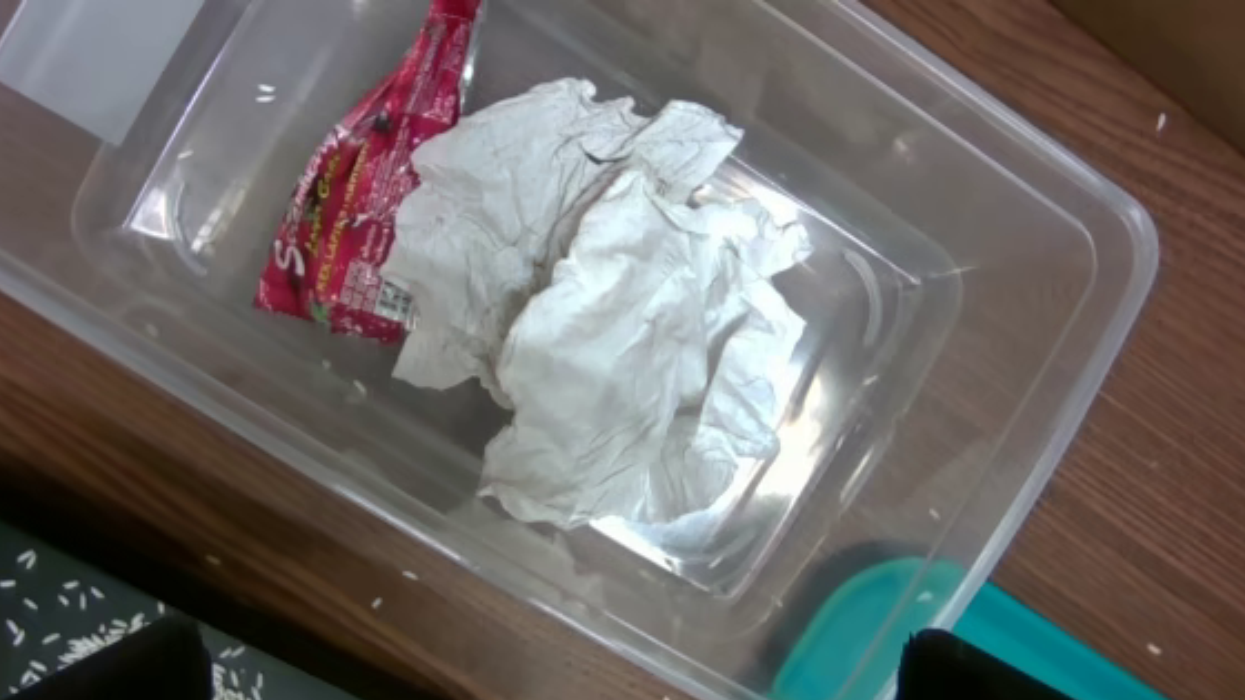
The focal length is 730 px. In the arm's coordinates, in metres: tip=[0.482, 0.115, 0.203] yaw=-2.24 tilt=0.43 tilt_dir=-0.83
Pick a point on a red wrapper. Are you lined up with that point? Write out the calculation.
Red wrapper: pixel (323, 285)
Spot straight below the gripper: (515, 484)
Error right in the image ≈ -0.071 m
Error up in the image ≈ 0.071 m
Image right, in the arm's axes = (cos(yaw), sin(yaw)) = (cos(-2.24), sin(-2.24)) = (-0.620, -0.784)
Image up, in the arm's axes = (-sin(yaw), cos(yaw)) = (0.784, -0.620)
Move = error right × image right + error up × image up = -0.071 × (-0.620, -0.784) + 0.071 × (0.784, -0.620) = (0.100, 0.012) m
Target = tip + move = (0.482, 0.115) + (0.100, 0.012) = (0.582, 0.127) m
Distance to move = √(0.100² + 0.012²) = 0.101 m
Lined up (within 0.02 m)? 0.101 ≥ 0.02, so no
